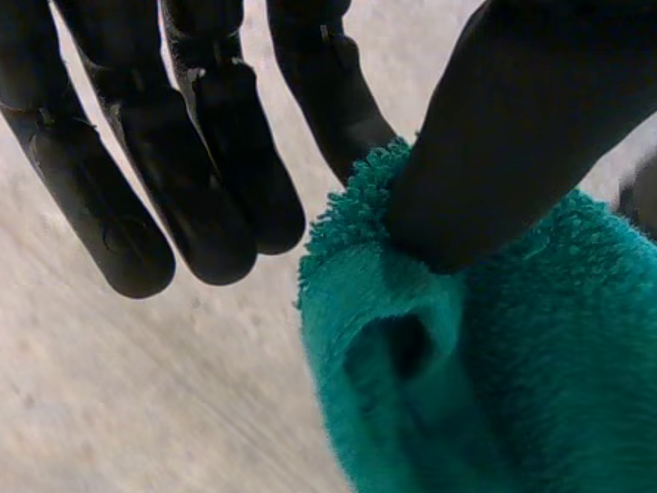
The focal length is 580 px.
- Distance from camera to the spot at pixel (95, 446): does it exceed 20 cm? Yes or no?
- Yes.
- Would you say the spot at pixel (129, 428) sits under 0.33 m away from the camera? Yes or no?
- No.
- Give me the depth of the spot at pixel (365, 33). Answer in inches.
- 37.6 in.
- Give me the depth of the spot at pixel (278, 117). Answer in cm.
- 84.3 cm.
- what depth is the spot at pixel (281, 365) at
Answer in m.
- 0.714 m.
